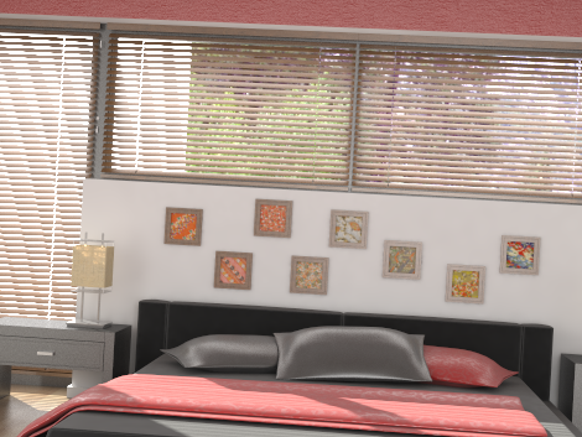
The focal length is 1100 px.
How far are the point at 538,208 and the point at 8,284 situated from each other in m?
3.01

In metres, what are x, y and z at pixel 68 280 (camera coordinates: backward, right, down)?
(-6.25, -1.27, 0.35)

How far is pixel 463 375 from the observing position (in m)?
5.07

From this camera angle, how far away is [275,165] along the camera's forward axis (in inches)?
244

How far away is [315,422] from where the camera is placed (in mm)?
3909

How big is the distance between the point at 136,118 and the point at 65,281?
1025mm

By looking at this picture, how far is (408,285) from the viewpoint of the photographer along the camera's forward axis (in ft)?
19.2

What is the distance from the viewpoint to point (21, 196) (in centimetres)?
629

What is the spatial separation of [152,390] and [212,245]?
179 cm

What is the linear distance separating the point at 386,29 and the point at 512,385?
2.03 m

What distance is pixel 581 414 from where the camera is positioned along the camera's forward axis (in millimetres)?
5354

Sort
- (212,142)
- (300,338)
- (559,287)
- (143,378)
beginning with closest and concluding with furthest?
1. (143,378)
2. (300,338)
3. (559,287)
4. (212,142)

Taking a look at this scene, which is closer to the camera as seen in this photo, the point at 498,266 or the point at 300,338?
the point at 300,338

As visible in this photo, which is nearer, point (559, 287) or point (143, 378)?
point (143, 378)

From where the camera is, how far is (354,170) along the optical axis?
616cm

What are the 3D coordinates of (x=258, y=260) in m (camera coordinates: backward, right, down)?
(-5.91, -0.18, 0.23)

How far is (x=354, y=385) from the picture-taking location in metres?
4.97

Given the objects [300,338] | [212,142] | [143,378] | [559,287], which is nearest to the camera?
[143,378]

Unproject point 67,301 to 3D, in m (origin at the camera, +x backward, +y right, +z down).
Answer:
(-6.27, -1.28, 0.48)

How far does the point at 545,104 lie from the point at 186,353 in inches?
96.6

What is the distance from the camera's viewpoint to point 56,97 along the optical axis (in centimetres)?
633

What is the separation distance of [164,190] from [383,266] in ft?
4.11

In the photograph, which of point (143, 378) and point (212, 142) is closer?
point (143, 378)
